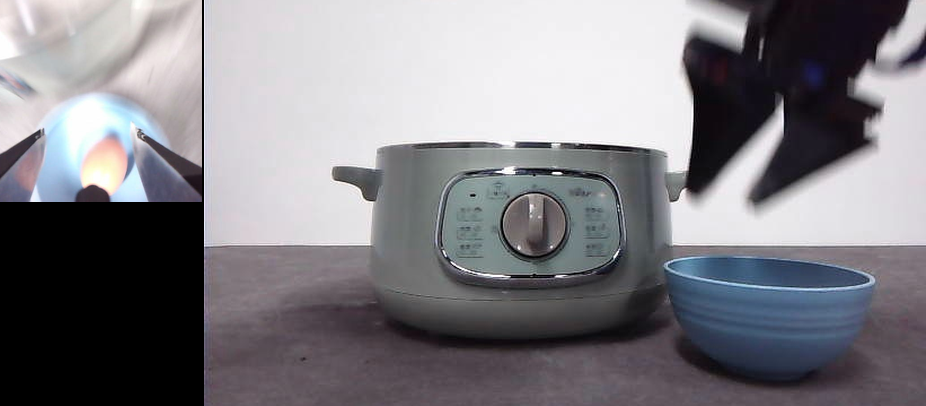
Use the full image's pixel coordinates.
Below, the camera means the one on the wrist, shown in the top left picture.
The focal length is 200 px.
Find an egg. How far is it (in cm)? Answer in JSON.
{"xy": [104, 164], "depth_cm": 17.7}
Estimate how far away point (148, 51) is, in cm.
22.0
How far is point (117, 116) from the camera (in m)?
0.186
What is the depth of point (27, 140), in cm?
10.9
